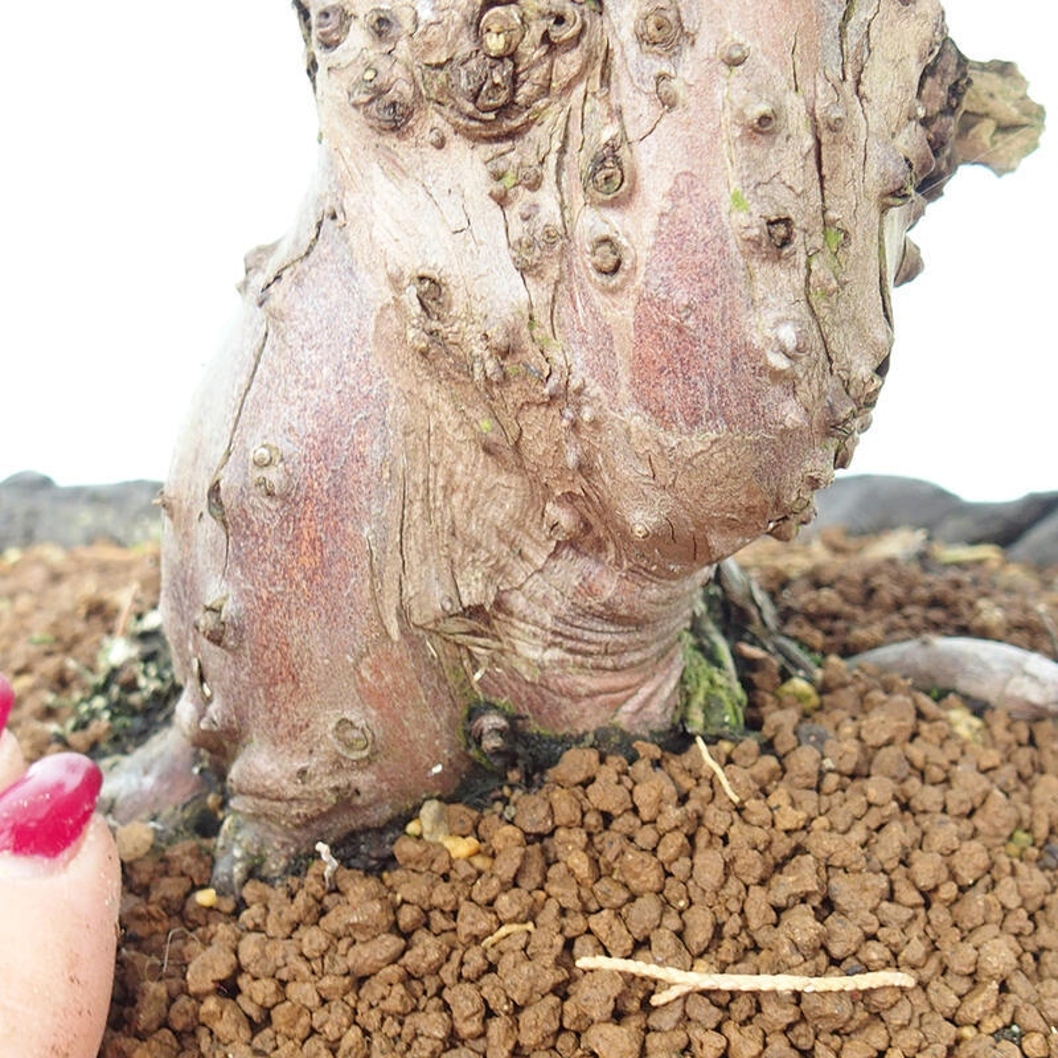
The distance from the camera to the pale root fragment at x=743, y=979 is 24.0 cm.
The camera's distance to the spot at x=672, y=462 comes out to 23.0 cm.
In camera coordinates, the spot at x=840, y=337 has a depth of 22.9 cm.
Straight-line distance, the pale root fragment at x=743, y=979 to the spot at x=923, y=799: 4.2 cm.
